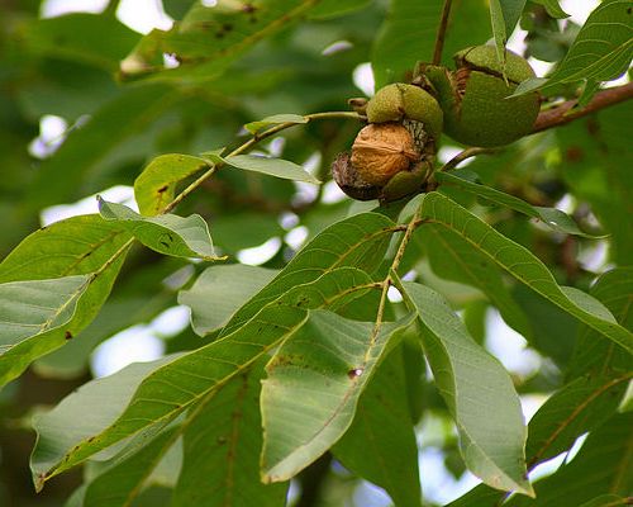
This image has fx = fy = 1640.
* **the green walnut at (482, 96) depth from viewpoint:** 0.733 metres
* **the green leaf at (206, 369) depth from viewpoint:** 0.658 metres
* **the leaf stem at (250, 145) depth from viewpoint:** 0.736 metres
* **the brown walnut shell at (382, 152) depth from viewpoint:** 0.711 metres
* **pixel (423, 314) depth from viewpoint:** 0.646 metres
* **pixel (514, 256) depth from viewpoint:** 0.672 metres
